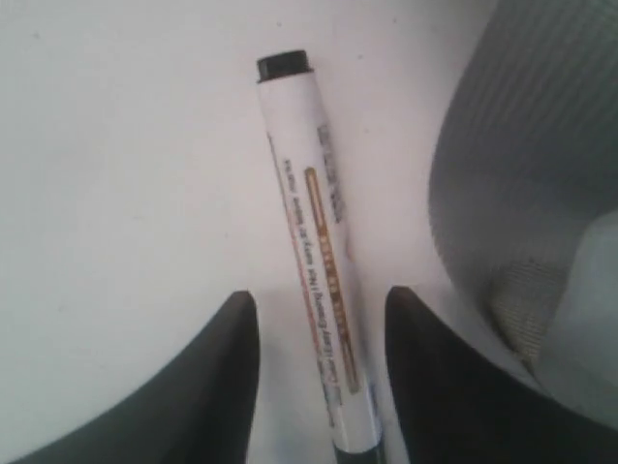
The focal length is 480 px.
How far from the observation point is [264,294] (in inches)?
5.62

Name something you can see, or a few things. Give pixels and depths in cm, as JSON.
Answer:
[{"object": "white marker", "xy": [319, 262], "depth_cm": 12.1}]

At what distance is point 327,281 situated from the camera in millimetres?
123

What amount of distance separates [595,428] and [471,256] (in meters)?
0.070

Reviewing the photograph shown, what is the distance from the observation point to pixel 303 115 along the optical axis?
4.38 inches

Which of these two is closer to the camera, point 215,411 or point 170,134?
point 215,411

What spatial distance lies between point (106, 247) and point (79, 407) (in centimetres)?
5.5

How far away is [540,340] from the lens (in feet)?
0.442

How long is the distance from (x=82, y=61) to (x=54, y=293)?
0.070 m

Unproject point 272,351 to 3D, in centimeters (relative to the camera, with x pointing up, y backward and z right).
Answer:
(-3.6, -14.7, -1.1)

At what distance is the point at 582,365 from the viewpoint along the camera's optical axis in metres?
0.137

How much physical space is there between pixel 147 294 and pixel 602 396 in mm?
135

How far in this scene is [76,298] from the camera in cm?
14.8

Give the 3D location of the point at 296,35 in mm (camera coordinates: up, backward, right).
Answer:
(52, -125, -3)

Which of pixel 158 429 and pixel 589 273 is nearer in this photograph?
pixel 158 429

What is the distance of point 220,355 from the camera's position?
88 millimetres

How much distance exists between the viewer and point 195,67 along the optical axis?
0.424ft

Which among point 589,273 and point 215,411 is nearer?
point 215,411
